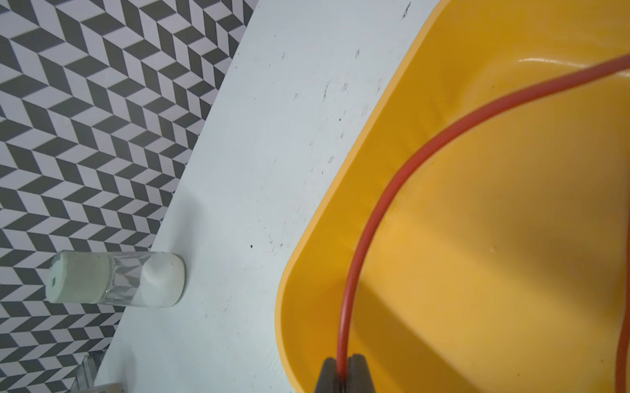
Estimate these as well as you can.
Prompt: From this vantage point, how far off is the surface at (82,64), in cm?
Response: 36.9 centimeters

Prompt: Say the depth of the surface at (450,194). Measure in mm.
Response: 191 millimeters

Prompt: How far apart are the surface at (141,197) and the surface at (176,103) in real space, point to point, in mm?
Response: 154 millimeters

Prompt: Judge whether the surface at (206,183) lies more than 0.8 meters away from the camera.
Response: Nope

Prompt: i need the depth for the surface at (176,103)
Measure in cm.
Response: 44.8 centimeters

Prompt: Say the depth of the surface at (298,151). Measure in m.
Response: 0.322 meters

